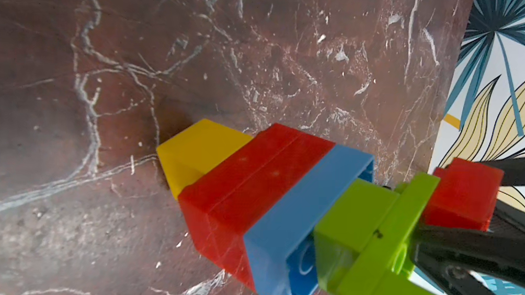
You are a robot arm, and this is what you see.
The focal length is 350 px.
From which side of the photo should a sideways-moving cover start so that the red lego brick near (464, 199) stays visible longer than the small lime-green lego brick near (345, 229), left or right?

left

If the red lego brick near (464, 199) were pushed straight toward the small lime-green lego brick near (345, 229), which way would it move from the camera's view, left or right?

left

